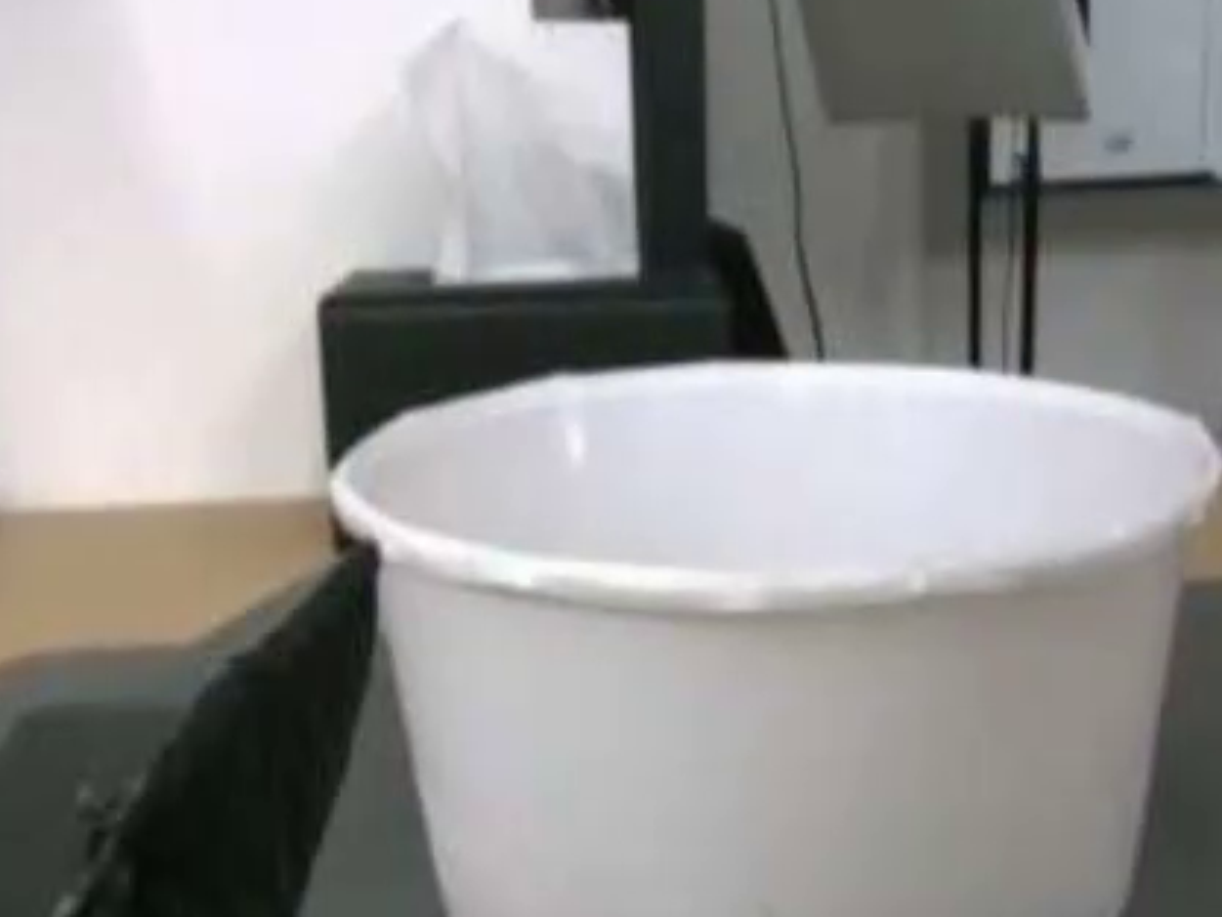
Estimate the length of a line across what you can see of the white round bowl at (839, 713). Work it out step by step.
Actual size ≈ 18.1 cm
Edges: (401, 706), (1154, 719)
Size in the image = √((1154 − 401)² + (719 − 706)²) = 753 px
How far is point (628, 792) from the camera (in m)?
0.310
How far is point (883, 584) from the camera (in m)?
0.288
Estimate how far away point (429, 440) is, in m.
0.427
